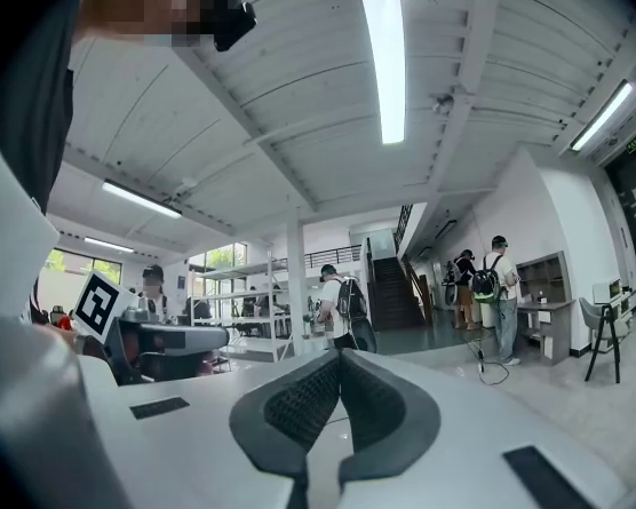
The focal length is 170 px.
depth reading for point x=356, y=103 (metres)	1.3
point x=484, y=197 depth value (metres)	2.5
viewer distance to point x=405, y=161 (metres)	2.2
